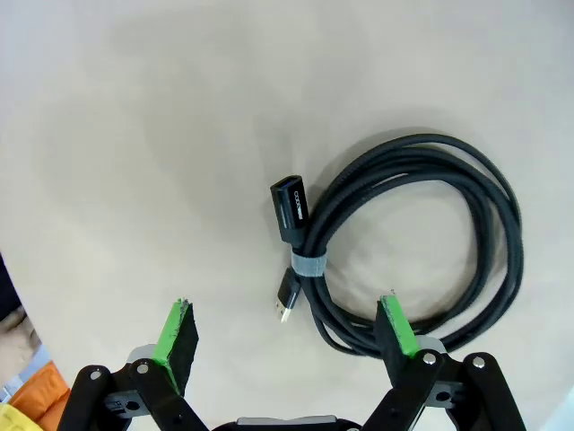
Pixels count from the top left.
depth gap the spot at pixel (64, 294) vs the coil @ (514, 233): 8.9 centimetres.
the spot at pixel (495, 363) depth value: 8.5 centimetres.
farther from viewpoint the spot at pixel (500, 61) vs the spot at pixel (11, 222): The spot at pixel (11, 222).
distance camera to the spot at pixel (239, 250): 19.0 centimetres.
